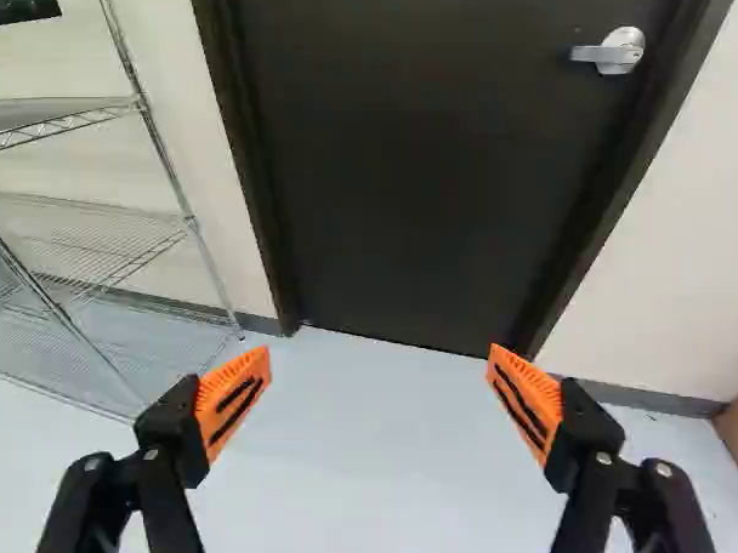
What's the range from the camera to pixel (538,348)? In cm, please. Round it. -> 99 cm.
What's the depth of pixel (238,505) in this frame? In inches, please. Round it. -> 30 in.
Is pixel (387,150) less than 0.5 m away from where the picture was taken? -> No.
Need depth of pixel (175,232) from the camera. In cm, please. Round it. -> 106 cm.
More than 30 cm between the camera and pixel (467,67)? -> Yes.
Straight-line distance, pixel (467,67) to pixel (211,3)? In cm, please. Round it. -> 58 cm.
